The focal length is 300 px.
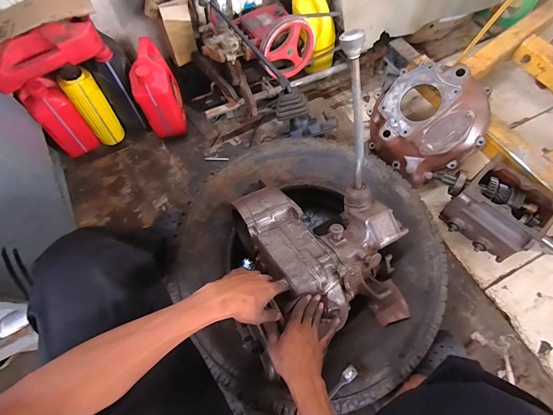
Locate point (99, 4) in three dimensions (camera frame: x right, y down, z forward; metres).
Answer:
(-0.530, -0.607, 0.909)

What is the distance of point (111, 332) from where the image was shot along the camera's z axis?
1.234 ft

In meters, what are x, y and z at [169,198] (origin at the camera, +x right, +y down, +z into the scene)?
(-0.365, -0.032, 1.029)

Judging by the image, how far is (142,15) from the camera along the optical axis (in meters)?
1.005

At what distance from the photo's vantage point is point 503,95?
3.970ft

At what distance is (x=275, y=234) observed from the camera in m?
0.687

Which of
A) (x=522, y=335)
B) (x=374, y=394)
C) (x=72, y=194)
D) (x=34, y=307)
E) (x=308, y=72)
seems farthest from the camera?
(x=308, y=72)

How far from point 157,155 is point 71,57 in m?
0.370

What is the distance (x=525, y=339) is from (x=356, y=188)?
679mm

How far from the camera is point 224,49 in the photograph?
0.928m

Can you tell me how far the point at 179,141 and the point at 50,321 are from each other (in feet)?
2.734

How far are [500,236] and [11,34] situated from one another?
1340mm

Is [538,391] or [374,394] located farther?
[538,391]

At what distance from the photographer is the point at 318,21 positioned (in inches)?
39.60

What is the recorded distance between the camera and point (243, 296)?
1.433 ft

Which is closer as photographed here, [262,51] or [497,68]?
[262,51]

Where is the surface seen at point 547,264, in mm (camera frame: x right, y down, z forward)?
(825, 172, 923)

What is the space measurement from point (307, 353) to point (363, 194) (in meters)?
0.360

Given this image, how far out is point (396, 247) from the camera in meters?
0.777

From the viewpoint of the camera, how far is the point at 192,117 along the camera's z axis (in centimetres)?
115.2

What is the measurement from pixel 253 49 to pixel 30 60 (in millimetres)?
590

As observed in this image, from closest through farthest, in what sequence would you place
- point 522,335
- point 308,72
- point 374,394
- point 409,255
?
point 374,394, point 409,255, point 522,335, point 308,72
